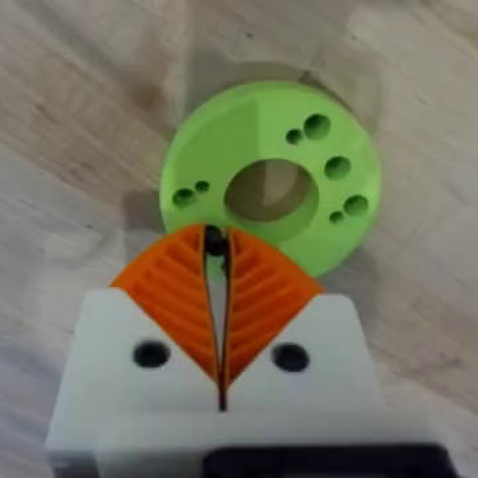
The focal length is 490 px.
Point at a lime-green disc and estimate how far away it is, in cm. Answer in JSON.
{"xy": [268, 120], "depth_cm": 17.9}
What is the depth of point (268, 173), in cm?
20.9
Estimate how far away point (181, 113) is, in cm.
19.6
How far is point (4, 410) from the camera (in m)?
0.279
